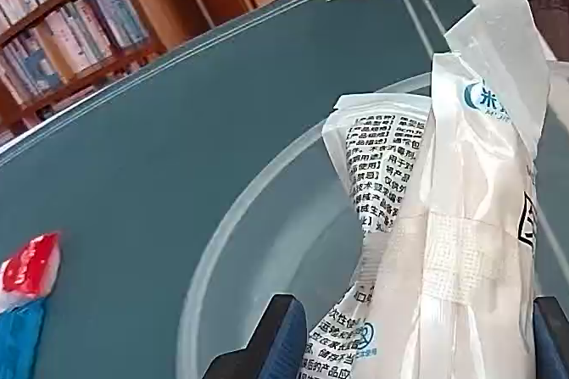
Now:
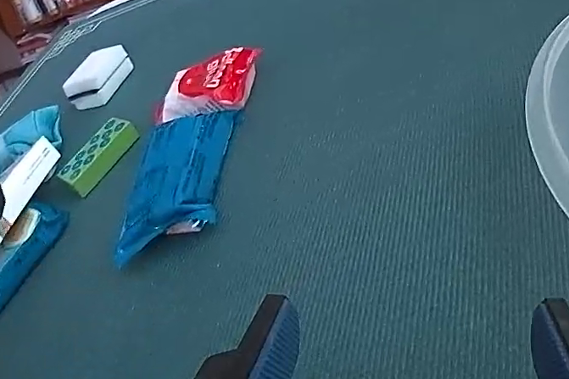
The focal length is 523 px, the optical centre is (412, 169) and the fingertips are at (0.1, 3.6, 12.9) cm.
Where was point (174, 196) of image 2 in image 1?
out of view
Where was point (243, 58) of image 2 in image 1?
[46, 245]
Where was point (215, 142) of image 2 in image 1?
[27, 333]
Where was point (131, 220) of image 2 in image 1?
out of view
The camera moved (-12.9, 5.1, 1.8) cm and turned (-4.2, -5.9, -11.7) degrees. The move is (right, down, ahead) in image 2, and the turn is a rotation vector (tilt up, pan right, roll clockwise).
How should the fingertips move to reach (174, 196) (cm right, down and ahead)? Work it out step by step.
Same point in image 1: out of view, so can't triangulate
Estimated depth: about 23.0 cm
Right of the camera: about -11.3 cm
Down from the camera: about 1.2 cm
From the fingertips = (right, down, depth) - fingertips = (-11.3, 1.2, 23.0) - (0.1, 3.6, 12.9) = (-11.4, -2.4, 10.1) cm
Between the fingers? no
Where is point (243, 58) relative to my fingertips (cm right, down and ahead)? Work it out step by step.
Same point in image 1: (46, 245)
Lens distortion: too large to triangulate
Estimated depth: about 31.1 cm
Right of the camera: about -10.6 cm
Down from the camera: about -7.0 cm
From the fingertips = (right, down, depth) - fingertips = (-10.6, -7.0, 31.1) - (0.1, 3.6, 12.9) = (-10.7, -10.6, 18.2) cm
Between the fingers? no
